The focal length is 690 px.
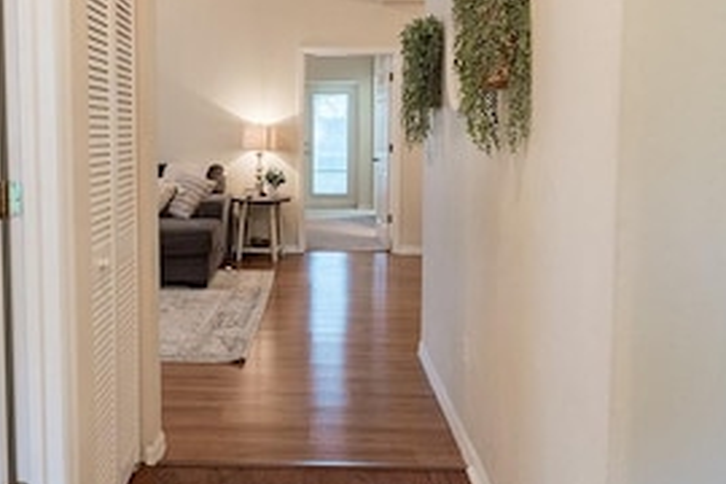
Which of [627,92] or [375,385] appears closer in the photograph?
[627,92]

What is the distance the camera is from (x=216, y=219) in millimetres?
6028

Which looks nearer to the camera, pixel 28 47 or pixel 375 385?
pixel 28 47

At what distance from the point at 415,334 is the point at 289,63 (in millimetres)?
3705

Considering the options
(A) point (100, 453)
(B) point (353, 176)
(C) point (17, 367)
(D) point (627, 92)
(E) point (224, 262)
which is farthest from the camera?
(B) point (353, 176)

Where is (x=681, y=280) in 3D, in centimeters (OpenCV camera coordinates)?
(62, 7, 145)

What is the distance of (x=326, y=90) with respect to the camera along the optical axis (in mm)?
11308

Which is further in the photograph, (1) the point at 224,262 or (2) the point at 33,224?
(1) the point at 224,262

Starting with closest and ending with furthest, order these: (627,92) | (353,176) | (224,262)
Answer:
(627,92) → (224,262) → (353,176)

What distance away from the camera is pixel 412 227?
7351 millimetres

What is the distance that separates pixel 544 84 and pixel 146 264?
1564mm

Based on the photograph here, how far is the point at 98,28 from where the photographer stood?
191 centimetres

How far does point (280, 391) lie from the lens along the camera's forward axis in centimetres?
347

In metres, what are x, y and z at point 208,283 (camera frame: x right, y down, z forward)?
(-1.30, 0.32, 5.68)

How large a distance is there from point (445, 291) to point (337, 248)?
436 cm

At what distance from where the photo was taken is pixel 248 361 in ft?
12.8

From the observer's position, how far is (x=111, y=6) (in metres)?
2.04

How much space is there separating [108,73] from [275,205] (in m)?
4.95

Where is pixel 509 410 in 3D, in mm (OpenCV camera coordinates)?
(422, 489, 2179)

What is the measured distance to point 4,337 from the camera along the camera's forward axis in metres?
1.68

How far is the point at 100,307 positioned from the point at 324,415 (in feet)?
4.67

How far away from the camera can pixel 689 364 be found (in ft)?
4.86

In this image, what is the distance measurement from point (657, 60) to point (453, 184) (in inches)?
64.8
